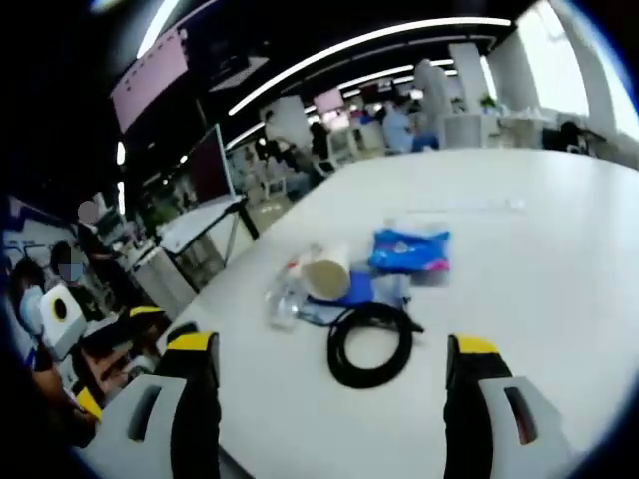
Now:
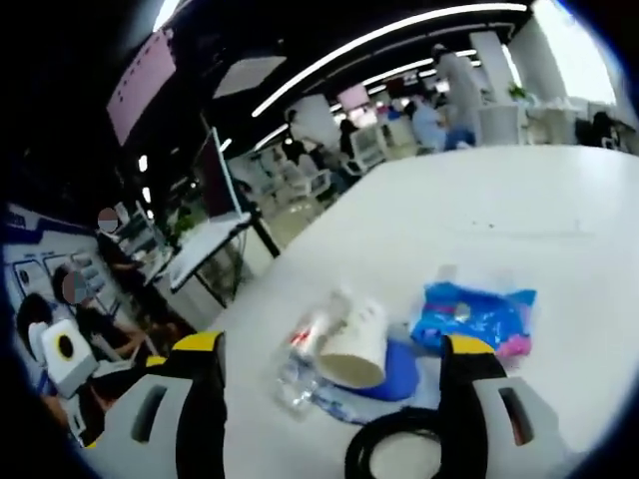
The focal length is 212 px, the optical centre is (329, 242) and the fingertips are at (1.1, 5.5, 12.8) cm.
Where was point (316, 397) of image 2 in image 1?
[300, 314]
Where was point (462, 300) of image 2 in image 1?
[401, 241]
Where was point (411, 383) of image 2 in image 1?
[369, 296]
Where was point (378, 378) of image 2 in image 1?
[346, 286]
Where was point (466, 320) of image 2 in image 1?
[404, 253]
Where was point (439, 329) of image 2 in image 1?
[385, 258]
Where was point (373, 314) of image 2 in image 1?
[341, 248]
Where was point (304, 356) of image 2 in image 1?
[290, 285]
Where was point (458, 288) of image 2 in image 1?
[397, 233]
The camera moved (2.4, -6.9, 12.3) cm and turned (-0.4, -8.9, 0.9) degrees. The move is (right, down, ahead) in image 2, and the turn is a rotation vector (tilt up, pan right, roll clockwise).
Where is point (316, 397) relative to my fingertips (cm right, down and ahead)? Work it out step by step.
In image 1: (300, 314)
Lens distortion: too large to triangulate
Estimated depth ≈ 19.8 cm
Right of the camera ≈ -1.6 cm
Down from the camera ≈ 18.0 cm
Offset = (right, down, depth) − fingertips = (-1.6, 18.0, 19.8) − (1.1, 5.5, 12.8) = (-2.7, 12.5, 7.0) cm
Between the fingers? no
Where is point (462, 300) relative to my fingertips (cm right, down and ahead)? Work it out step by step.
In image 1: (401, 241)
Lens distortion: too large to triangulate
Estimated depth ≈ 18.7 cm
Right of the camera ≈ 14.2 cm
Down from the camera ≈ 6.2 cm
Offset = (right, down, depth) − fingertips = (14.2, 6.2, 18.7) − (1.1, 5.5, 12.8) = (13.1, 0.7, 5.9) cm
Between the fingers? no
